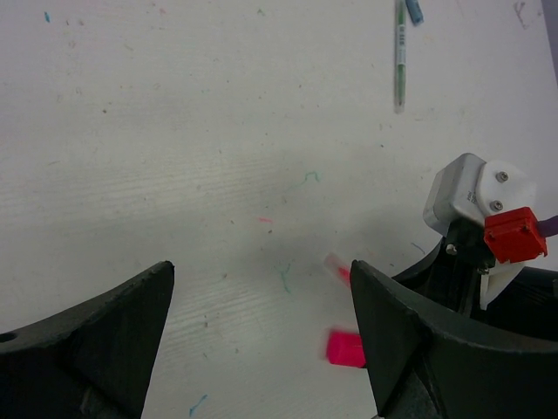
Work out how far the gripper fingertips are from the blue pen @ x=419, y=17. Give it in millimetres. About 386 millimetres
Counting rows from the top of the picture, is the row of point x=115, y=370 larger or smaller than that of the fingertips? Larger
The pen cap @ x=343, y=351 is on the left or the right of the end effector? Right
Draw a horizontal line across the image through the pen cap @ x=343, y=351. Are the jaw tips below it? No
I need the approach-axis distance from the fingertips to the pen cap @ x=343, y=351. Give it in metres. About 0.020 metres
